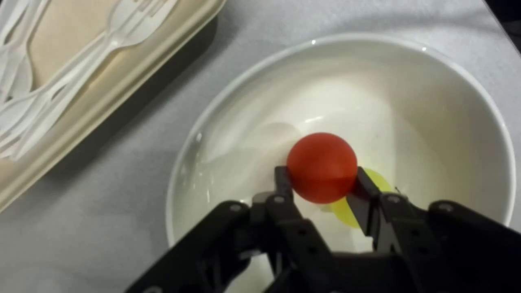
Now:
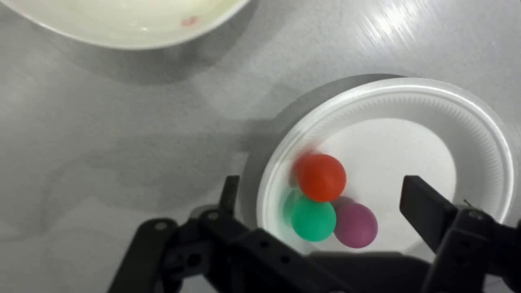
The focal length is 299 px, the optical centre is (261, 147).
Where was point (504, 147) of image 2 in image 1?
out of view
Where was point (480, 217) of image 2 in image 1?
on the gripper
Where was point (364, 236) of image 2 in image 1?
out of view
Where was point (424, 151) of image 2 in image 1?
out of view
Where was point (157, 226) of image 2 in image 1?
on the gripper
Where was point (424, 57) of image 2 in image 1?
out of view
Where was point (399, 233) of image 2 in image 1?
out of view
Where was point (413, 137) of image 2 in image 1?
out of view
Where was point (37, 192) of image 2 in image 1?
out of view
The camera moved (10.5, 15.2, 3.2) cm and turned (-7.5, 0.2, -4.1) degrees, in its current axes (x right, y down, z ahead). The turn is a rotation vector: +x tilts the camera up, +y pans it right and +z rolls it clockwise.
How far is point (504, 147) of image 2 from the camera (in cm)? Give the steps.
Same point in image 1: out of view, so can't triangulate
Depth by eye ~ 24.2 cm
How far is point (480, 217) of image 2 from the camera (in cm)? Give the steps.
Same point in image 1: it moves with the camera, so can't triangulate
Depth by eye ~ 11.3 cm
